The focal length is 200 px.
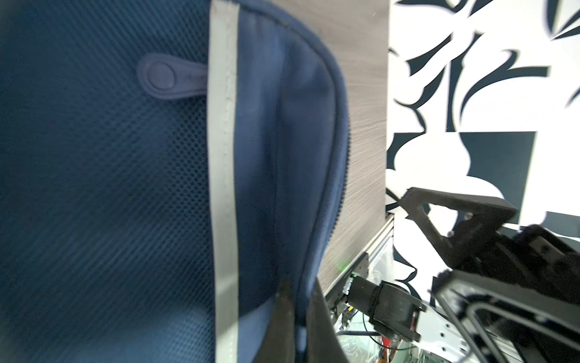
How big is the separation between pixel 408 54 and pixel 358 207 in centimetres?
42.5

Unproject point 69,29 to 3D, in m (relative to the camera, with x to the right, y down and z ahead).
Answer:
(-0.068, -0.040, 0.061)

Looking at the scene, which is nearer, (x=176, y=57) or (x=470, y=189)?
(x=176, y=57)

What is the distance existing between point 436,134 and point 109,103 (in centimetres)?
67.8

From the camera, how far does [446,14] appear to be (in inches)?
19.44

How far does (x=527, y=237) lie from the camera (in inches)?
5.66

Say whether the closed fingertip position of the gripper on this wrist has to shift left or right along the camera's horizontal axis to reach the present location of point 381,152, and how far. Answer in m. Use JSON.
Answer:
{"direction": "right", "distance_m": 0.242}

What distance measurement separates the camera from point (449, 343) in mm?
317

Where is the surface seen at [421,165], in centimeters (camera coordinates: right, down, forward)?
(37.6, -2.3, 61.0)

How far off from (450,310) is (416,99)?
0.619 metres

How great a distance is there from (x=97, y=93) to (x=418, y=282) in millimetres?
879

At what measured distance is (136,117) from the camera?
6.6 cm

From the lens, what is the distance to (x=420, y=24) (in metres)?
0.532

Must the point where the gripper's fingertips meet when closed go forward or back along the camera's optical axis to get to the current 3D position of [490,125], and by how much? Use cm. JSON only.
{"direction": "forward", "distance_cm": 39.3}

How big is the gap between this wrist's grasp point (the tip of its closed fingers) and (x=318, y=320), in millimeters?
30

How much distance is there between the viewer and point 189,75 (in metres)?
0.069

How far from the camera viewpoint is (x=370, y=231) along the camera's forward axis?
1.883 feet

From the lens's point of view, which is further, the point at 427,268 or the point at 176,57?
the point at 427,268

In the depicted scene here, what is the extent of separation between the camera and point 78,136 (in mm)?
62

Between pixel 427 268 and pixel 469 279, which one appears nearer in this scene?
pixel 469 279

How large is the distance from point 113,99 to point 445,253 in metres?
0.219

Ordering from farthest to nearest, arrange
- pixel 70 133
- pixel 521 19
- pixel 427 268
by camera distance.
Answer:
pixel 427 268
pixel 521 19
pixel 70 133

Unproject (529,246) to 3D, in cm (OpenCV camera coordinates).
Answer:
(16.1, 4.7, 14.0)

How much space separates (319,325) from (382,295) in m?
0.410

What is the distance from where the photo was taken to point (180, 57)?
0.068 metres

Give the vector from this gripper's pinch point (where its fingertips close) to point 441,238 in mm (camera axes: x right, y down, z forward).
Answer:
(117, -3, 69)

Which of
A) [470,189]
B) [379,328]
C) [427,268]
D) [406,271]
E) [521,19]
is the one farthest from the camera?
[406,271]
